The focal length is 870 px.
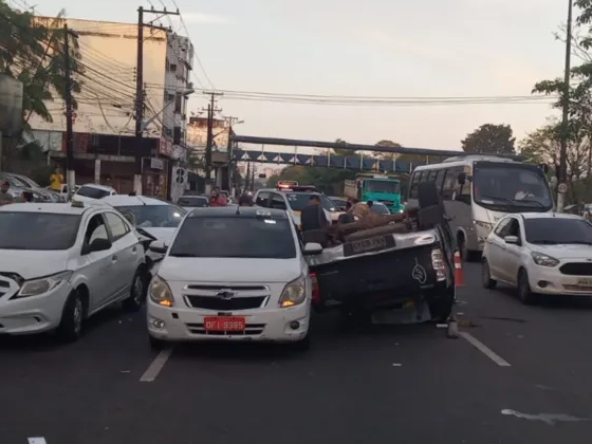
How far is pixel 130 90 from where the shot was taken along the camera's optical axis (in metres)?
69.9

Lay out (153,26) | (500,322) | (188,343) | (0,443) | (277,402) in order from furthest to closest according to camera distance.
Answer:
(153,26)
(500,322)
(188,343)
(277,402)
(0,443)

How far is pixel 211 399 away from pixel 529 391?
300cm

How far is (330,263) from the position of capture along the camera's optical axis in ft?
35.4

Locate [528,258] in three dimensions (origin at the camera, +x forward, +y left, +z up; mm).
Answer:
(14887, -3989, -627)

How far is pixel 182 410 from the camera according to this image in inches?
287

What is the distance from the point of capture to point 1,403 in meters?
7.43

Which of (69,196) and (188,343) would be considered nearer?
(188,343)

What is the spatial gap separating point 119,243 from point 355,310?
3607 millimetres

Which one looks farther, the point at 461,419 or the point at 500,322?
the point at 500,322

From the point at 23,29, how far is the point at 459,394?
4352 centimetres

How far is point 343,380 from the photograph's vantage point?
8.57 m

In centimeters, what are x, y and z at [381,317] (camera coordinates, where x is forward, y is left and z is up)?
(1163, -114, -128)

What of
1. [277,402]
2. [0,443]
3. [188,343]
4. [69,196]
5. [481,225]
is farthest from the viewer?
[69,196]

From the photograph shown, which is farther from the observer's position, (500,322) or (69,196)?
(69,196)

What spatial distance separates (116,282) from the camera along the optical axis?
1209 cm

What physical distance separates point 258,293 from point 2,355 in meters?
2.88

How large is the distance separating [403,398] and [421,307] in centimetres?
392

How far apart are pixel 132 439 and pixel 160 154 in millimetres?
59138

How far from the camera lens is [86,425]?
6.75 m

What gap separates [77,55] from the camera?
50.9m

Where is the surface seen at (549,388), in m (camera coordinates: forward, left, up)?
(8.40, -2.46, -1.62)

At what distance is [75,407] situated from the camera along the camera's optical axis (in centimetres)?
732
